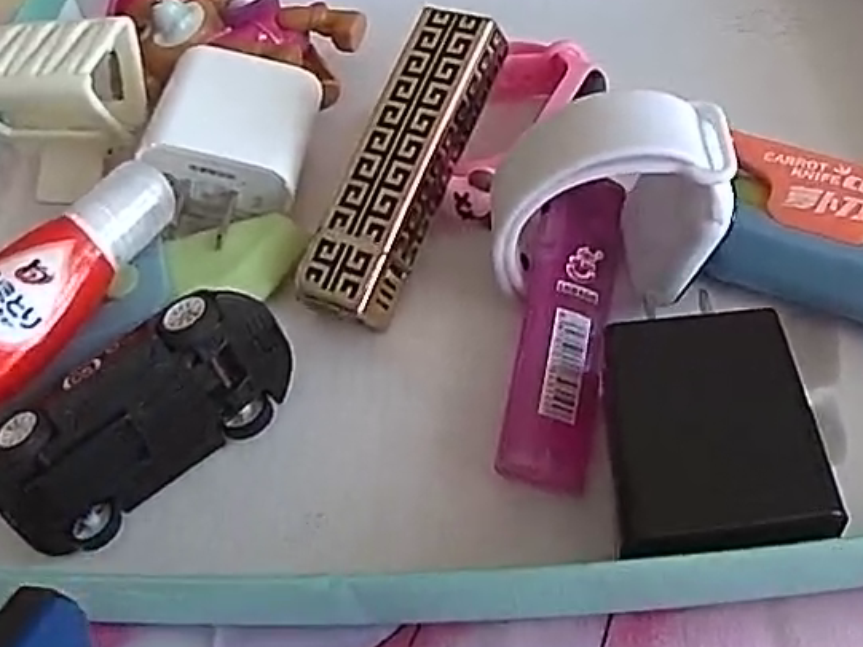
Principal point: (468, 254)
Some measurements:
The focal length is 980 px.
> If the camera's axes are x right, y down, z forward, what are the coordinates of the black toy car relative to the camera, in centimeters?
(-6.3, 1.4, 20.8)
